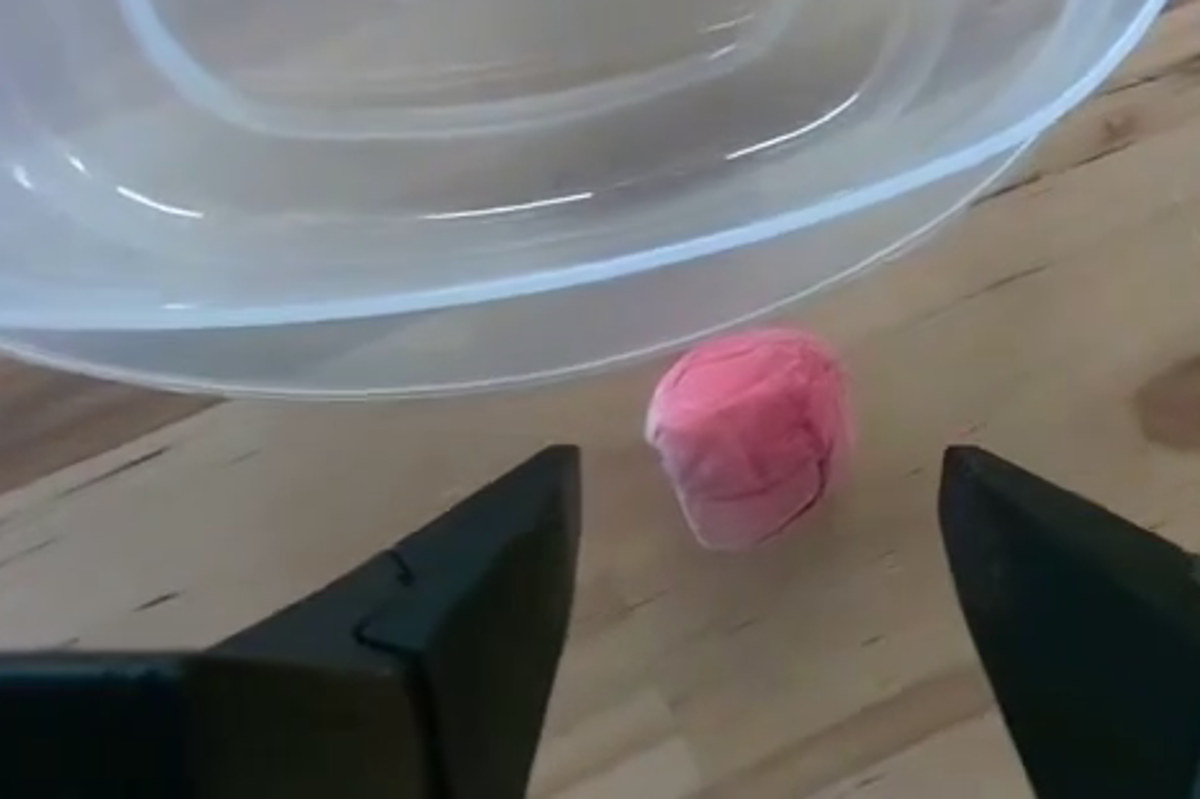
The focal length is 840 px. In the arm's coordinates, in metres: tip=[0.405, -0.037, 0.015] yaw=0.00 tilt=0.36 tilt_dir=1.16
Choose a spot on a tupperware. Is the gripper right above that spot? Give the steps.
Tupperware: at (520, 183)
Where the gripper would land: (755, 471)
Error right in the image ≈ -0.034 m
Error up in the image ≈ 0.042 m
Image right, in the arm's axes = (cos(yaw), sin(yaw)) = (cos(0.00), sin(0.00)) = (1.000, 0.000)
Image up, in the arm's axes = (-sin(yaw), cos(yaw)) = (0.000, 1.000)
Move = error right × image right + error up × image up = -0.034 × (1.000, 0.000) + 0.042 × (0.000, 1.000) = (-0.034, 0.042) m
Target = tip + move = (0.405, -0.037) + (-0.034, 0.042) = (0.371, 0.005) m
Length of the move = √((-0.034)² + 0.042²) = 0.054 m
Lined up (within 0.02 m)? 0.054 ≥ 0.02, so no
